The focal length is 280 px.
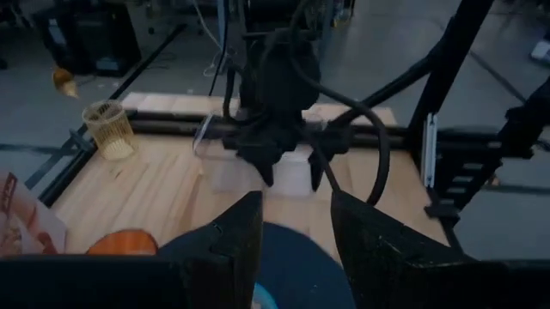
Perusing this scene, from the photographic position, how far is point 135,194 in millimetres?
545

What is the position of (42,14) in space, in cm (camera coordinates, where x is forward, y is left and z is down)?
(236.4, 200.7, -122.6)

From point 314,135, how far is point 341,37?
12.234ft

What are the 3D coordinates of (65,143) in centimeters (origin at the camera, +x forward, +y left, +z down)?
(194.3, 148.8, -9.4)

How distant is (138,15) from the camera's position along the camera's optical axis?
384.6 cm

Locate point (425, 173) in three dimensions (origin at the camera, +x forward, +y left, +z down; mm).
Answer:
(592, -319, 36)

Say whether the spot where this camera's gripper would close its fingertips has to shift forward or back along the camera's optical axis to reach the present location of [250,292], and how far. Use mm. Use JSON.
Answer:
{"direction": "back", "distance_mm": 27}

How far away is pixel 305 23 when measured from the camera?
301mm

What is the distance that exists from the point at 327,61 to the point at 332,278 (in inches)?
117.31

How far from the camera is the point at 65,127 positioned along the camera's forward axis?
2099 millimetres

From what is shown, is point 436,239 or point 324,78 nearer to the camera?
point 436,239

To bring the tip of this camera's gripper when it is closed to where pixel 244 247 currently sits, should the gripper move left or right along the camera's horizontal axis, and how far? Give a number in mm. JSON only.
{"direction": "left", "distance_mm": 18}

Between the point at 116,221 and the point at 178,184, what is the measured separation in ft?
0.42

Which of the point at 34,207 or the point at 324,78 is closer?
the point at 34,207

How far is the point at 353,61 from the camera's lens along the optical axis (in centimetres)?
311.0

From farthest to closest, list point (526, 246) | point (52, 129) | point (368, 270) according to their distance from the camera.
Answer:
1. point (52, 129)
2. point (526, 246)
3. point (368, 270)

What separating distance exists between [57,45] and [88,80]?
1.204 ft

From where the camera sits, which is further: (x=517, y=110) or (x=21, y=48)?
(x=21, y=48)

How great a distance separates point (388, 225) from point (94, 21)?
3020mm

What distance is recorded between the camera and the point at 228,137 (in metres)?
0.39

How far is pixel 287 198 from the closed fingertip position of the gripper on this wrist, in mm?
444

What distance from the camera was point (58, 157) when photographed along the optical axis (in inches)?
72.98

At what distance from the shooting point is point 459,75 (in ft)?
9.70

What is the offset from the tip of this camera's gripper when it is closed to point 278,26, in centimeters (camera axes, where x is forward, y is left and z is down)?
(19.2, 0.9, -16.2)

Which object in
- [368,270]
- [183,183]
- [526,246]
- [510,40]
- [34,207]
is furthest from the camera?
[510,40]

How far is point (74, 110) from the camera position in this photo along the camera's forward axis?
2272 millimetres

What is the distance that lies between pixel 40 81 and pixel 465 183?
3.37 metres
